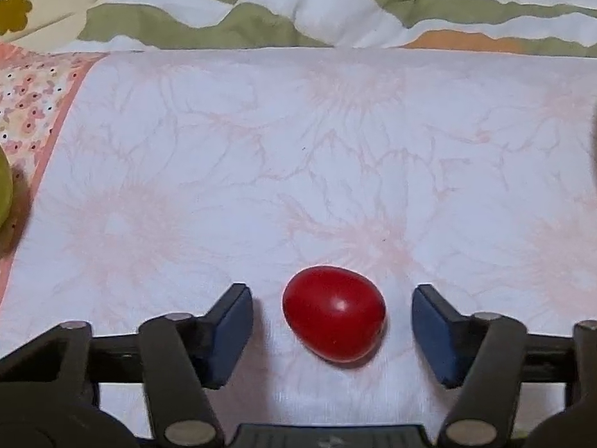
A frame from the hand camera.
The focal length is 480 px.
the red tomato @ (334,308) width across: 1.2 inches.
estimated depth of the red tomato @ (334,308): 5.2 inches.
